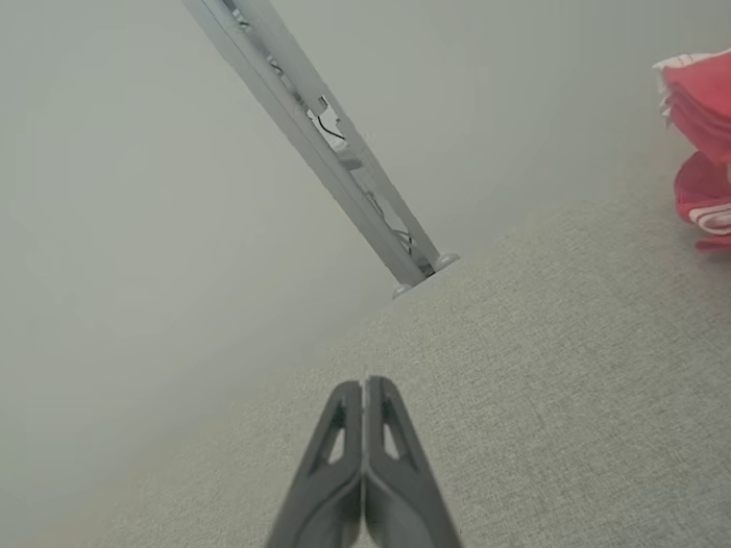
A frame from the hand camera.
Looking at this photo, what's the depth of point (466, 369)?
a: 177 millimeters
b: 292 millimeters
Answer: b
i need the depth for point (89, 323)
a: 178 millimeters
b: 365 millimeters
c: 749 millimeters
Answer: c
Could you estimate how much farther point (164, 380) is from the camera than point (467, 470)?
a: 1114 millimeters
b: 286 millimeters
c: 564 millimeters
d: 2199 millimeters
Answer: c
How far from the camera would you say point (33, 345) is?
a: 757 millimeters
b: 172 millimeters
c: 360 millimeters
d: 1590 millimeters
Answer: a
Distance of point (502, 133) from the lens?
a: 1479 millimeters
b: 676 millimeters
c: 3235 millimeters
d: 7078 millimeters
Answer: b
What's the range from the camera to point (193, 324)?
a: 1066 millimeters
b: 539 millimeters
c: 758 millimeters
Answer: c
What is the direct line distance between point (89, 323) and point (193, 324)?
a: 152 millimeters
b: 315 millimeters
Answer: a
